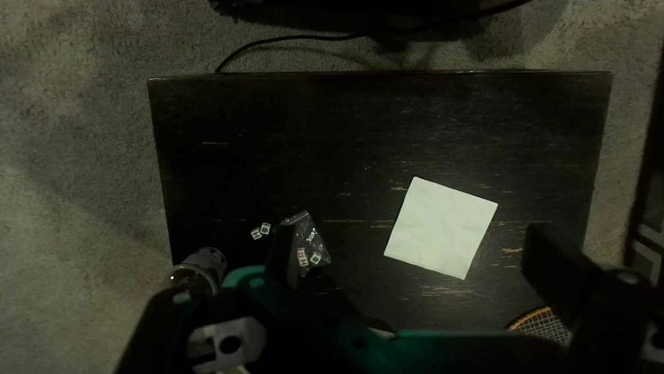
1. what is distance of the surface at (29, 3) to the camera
47.2 in
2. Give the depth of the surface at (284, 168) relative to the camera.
31.4 in
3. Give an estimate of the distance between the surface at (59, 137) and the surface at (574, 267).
59.6 in
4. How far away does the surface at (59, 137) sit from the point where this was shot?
51.8 in
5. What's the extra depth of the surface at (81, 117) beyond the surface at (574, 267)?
45.8 in
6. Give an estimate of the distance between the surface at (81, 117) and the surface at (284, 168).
33.6 in
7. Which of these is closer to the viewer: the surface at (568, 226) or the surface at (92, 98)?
the surface at (568, 226)
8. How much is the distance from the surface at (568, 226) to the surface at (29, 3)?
58.0 in
